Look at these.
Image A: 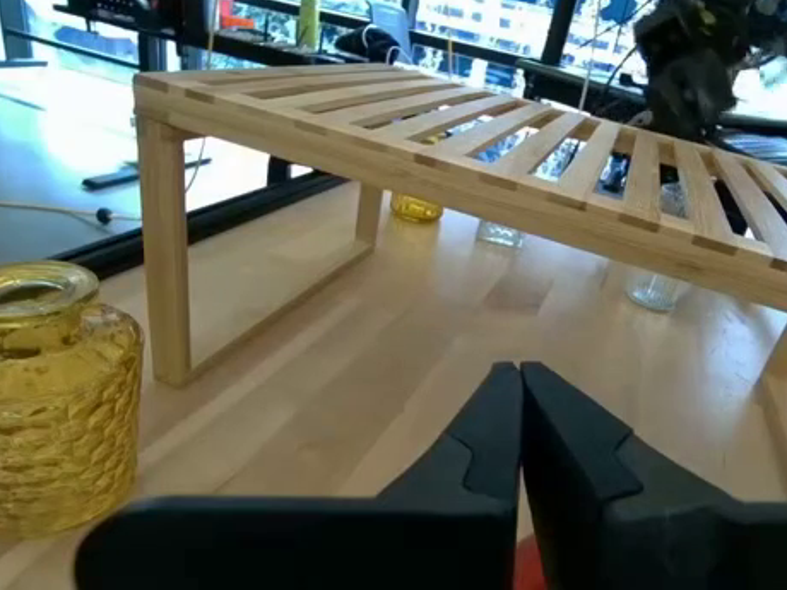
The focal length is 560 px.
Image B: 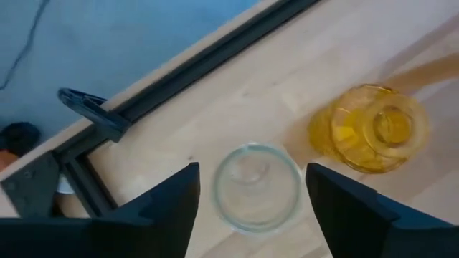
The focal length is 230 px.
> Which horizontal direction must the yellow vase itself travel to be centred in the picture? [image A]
right
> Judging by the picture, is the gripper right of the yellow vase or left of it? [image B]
left
